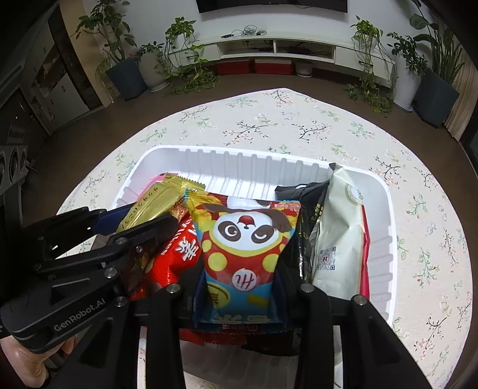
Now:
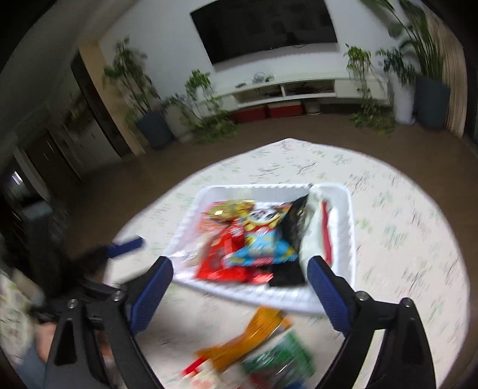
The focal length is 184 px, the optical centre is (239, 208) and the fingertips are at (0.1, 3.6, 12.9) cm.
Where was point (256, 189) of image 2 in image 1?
[232, 158]
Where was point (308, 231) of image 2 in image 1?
[331, 260]
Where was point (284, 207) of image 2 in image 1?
[288, 210]
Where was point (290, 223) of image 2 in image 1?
[299, 241]
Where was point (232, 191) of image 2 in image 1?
[190, 156]
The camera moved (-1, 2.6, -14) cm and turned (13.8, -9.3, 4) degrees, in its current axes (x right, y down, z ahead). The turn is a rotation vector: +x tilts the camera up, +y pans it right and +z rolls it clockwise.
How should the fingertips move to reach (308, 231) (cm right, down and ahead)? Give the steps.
Same point in image 1: (331, 260)
Lens distortion: large, but it has little effect on this depth
Without the rotation = (331, 260) rotated by (-13.8, 9.3, -4) degrees = (392, 312)
Disparity in x = 392 - 308 = 84 px
Pixels from centre = 392 - 239 = 153 px
Depth = (focal length · move right - pixels from centre · move ahead) / disparity = (184 · (-1) - 153 · (-14)) / 84 = (-184 - (-2142)) / 84 = 1958 / 84 = 23.3 cm
Right of the camera ≈ 9.3 cm
Down from the camera ≈ 3.1 cm
Offset = (right, down, depth) - fingertips = (9.3, 3.1, 23.3) - (0.1, 3.6, 12.9) = (9.2, -0.5, 10.4) cm
Between the fingers? no
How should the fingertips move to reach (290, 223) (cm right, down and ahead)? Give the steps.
Same point in image 1: (299, 241)
Lens distortion: small
Without the rotation = (299, 241) rotated by (-13.8, 9.3, -4) degrees = (345, 288)
Disparity in y = 288 - 223 = 65 px
Pixels from centre = 288 - 208 = 80 px
Depth = (focal length · move down - pixels from centre · move ahead) / disparity = (184 · 2.6 - 80 · (-14)) / 65 = (478.4 - (-1120)) / 65 = 1598.4 / 65 = 24.6 cm
Right of the camera ≈ 7.1 cm
Down from the camera ≈ 2.1 cm
Offset = (right, down, depth) - fingertips = (7.1, 2.1, 24.6) - (0.1, 3.6, 12.9) = (7.0, -1.5, 11.7) cm
Between the fingers? no
